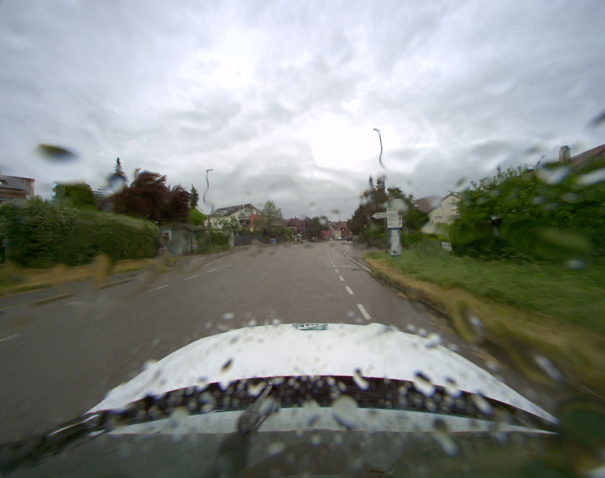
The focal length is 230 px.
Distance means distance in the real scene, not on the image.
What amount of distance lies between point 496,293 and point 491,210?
643cm

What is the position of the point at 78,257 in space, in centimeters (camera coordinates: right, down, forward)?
(-1107, 94, 1097)

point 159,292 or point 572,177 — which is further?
point 572,177

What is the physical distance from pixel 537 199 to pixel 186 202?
72.7 ft

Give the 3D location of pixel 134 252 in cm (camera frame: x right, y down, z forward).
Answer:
(-1091, 90, 1430)

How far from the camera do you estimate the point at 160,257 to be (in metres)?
16.7

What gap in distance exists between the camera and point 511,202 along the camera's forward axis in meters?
8.26

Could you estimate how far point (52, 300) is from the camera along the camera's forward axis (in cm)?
561

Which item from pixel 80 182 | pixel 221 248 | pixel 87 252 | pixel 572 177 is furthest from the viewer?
pixel 80 182

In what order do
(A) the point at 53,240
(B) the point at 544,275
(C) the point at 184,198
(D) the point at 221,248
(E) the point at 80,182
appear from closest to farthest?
(B) the point at 544,275 → (A) the point at 53,240 → (C) the point at 184,198 → (D) the point at 221,248 → (E) the point at 80,182

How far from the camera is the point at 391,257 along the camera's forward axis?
9.70 m

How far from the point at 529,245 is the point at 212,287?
1050cm

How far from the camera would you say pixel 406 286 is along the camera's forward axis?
20.6ft

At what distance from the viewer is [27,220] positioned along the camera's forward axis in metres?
9.25

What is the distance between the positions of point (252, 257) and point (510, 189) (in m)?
17.1

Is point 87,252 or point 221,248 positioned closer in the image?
point 87,252

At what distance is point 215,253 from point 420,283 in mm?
20496

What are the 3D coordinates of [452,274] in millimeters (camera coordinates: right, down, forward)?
(3593, 888, 5570)

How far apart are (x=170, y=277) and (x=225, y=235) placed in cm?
1998

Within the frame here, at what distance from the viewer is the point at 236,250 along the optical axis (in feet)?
94.7

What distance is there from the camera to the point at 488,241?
376 inches

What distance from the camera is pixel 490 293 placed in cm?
453

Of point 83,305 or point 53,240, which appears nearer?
point 83,305
